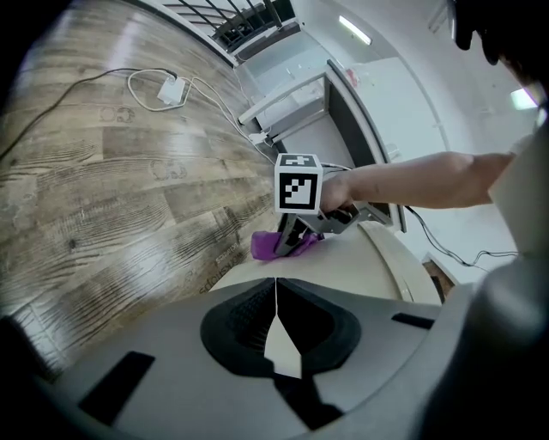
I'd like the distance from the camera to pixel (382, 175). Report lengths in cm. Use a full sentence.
The depth of pixel (382, 175) is 16.4cm.
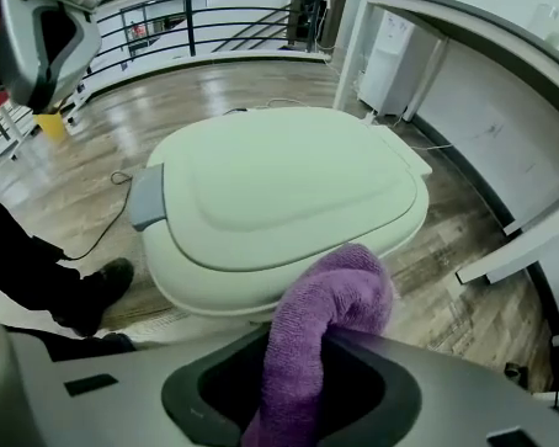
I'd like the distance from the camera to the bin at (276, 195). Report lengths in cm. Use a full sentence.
The depth of the bin at (276, 195) is 13.4cm.
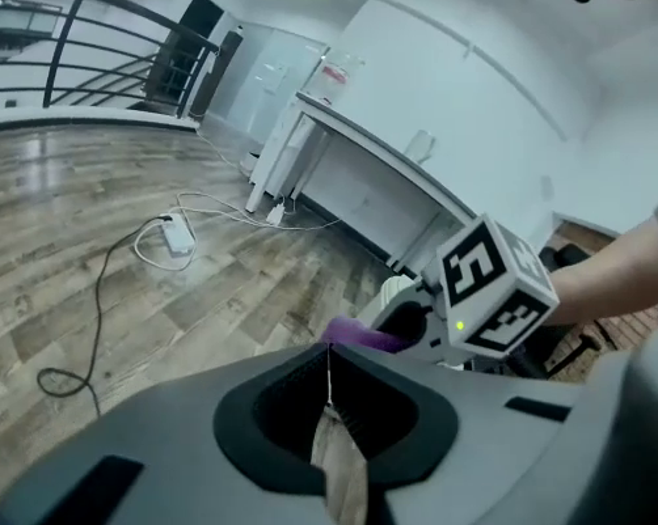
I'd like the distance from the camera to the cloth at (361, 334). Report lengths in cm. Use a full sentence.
The depth of the cloth at (361, 334) is 21.3cm.
